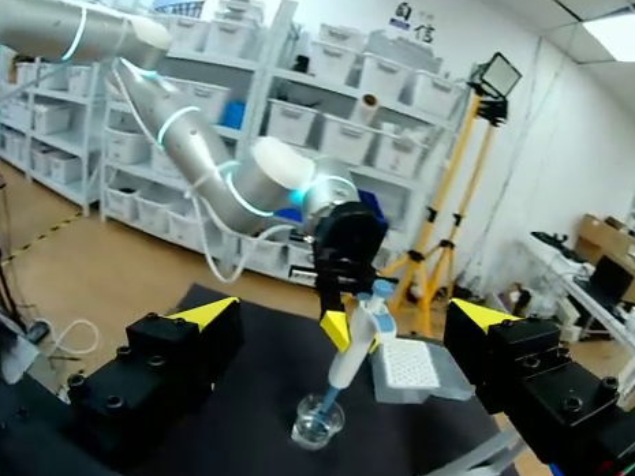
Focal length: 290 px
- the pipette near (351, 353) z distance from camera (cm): 27
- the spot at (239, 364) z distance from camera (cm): 48
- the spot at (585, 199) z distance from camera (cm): 204
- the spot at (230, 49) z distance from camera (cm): 144
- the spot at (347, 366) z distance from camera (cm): 28
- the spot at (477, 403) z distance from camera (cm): 48
